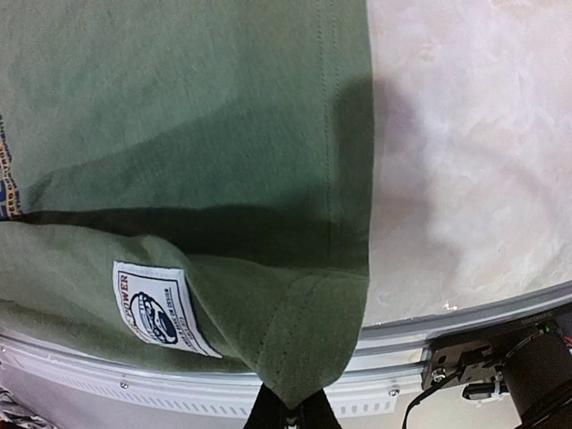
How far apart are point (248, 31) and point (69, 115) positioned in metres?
0.115

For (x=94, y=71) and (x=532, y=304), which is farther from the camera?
(x=532, y=304)

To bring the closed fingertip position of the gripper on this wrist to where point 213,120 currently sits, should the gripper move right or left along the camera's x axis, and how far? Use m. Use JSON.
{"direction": "left", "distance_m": 0.037}

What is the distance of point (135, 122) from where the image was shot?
14.2cm

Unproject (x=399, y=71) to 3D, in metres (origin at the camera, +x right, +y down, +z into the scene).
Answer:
(0.052, -0.066, 0.125)

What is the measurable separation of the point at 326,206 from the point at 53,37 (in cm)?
18.9

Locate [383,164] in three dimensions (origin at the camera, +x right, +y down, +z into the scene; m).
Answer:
(0.048, -0.025, 0.145)

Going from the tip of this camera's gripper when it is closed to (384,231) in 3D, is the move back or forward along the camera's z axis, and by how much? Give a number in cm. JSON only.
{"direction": "forward", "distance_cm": 6.9}

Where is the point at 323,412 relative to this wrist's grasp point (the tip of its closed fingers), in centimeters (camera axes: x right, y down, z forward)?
(0.9, 0.3, -2.1)

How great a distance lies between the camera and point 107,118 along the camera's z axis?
14.1cm

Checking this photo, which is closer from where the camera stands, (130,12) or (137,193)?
(130,12)

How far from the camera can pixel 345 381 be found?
0.228 m

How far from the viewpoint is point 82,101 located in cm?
13.8

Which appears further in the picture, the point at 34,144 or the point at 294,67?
the point at 34,144

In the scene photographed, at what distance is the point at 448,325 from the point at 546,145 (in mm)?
141

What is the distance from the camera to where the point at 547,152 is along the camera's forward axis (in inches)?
5.16

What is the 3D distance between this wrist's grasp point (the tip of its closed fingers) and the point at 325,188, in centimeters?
8.8

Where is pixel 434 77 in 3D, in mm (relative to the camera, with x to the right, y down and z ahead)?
(70, -65, 124)

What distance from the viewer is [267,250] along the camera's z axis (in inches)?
6.52

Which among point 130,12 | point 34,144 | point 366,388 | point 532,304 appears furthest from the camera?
point 366,388

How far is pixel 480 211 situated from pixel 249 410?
157mm

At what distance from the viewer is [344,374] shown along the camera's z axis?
22.5 centimetres

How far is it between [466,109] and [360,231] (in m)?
0.086

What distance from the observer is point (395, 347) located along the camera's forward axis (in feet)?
0.674

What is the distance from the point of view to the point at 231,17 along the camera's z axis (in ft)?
0.389

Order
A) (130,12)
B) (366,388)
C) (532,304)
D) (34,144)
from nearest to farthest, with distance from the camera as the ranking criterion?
(130,12)
(34,144)
(532,304)
(366,388)

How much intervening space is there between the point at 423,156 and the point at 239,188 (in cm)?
9.4
